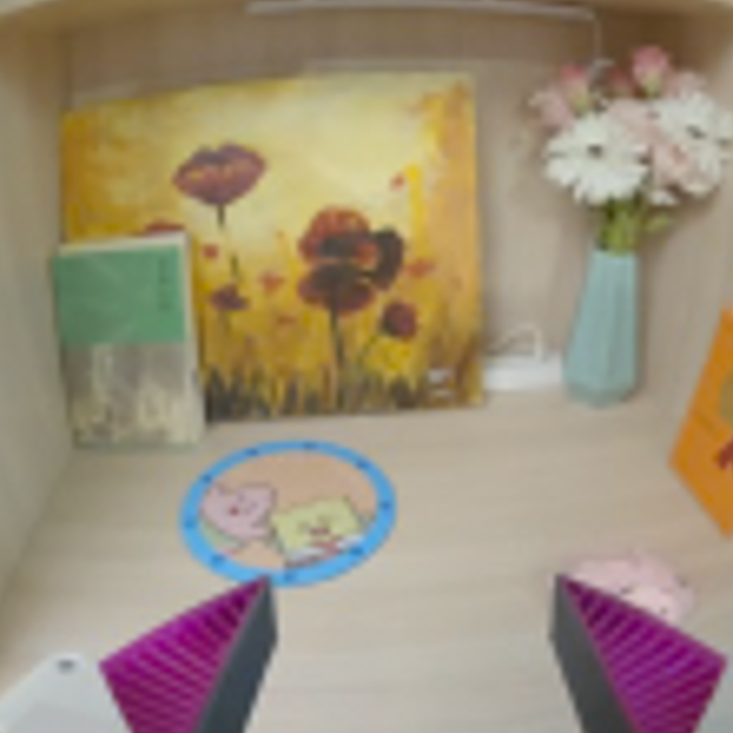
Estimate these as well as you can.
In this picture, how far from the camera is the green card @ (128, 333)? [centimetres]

62.1

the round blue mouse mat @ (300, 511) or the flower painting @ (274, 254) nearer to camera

round blue mouse mat

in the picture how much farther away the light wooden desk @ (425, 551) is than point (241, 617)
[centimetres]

37.3

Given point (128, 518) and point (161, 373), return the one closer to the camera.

point (128, 518)

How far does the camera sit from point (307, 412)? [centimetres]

69.8

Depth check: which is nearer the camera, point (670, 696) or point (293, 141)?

point (670, 696)

